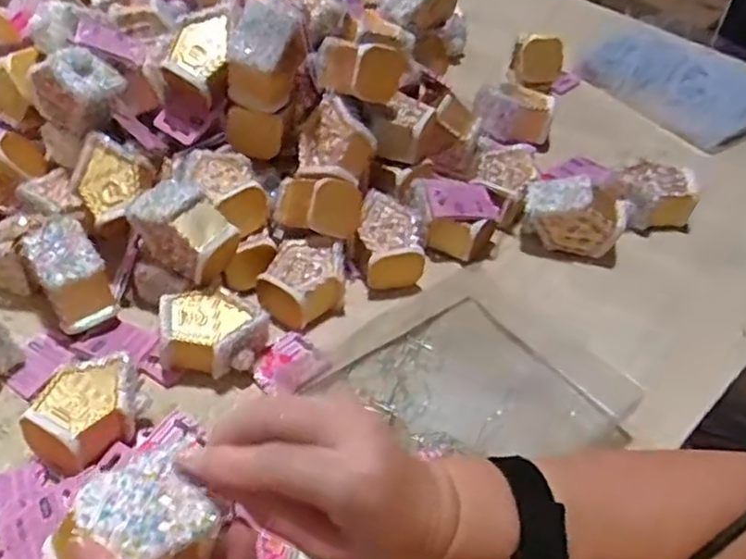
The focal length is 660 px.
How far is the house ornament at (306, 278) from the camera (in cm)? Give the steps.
Edges: (300, 239), (300, 330)
Physical size ≈ 7.9 cm
Size in the image = 330 − 239 = 91 px
Distance = focal length × physical size ÷ size in the image = 660 × 7.9 ÷ 91 = 57.3 cm
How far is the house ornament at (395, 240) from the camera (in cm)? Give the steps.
Edges: (374, 189), (393, 290)
Physical size ≈ 9.4 cm
Size in the image = √((393 − 374)² + (290 − 189)²) = 103 px
Distance = focal length × physical size ÷ size in the image = 660 × 9.4 ÷ 103 = 60.2 cm
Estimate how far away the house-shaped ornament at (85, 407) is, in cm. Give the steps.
Edges: (27, 445), (135, 370)
Physical size ≈ 9.4 cm
Size in the image = √((135 − 27)² + (445 − 370)²) = 131 px
Distance = focal length × physical size ÷ size in the image = 660 × 9.4 ÷ 131 = 47.4 cm
